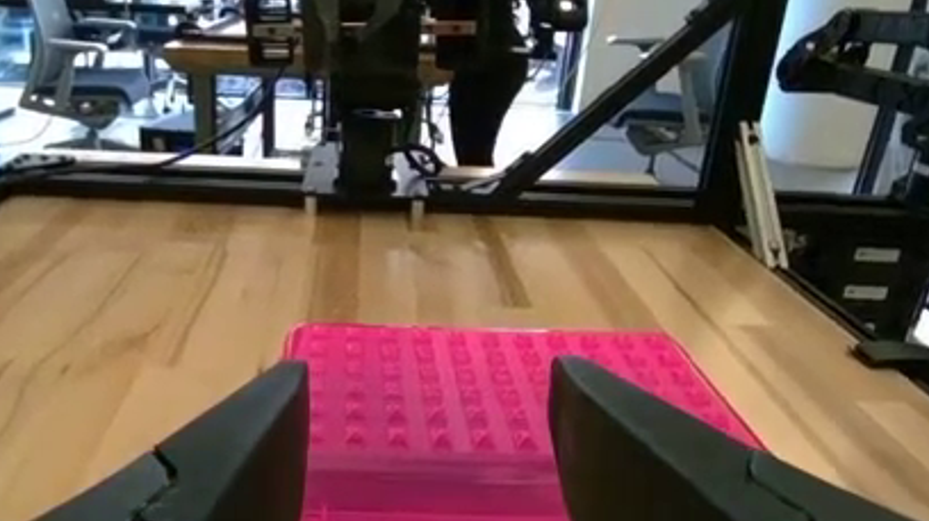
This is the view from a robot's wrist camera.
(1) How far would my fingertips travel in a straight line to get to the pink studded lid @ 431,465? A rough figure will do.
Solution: about 18 cm
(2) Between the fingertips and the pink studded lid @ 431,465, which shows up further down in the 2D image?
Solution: the pink studded lid @ 431,465
